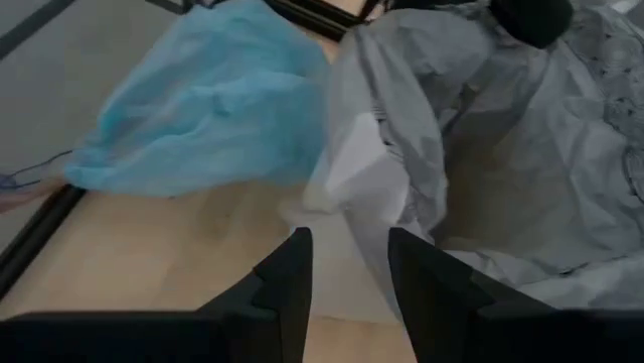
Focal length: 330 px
Operator: how far is the blue bag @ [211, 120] in front of gripper along the direction its pointing
Robot: Roughly 20.5 centimeters
Operator: For the blue bag, what's the left/right correction for the gripper?
Robot: Left by 11.4 centimeters
Operator: Up-down offset from the TCP line to the blue bag, per the wrist camera?
Robot: Up by 0.8 centimeters
